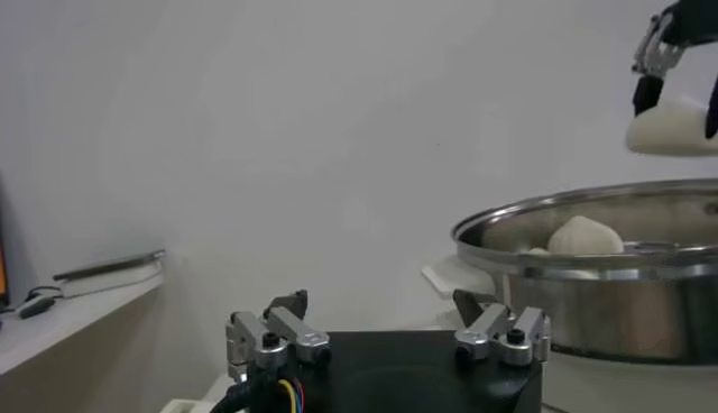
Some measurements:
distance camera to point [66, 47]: 63.6 cm.
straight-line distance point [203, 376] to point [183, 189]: 36.0 cm.
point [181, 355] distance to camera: 70.0 cm.
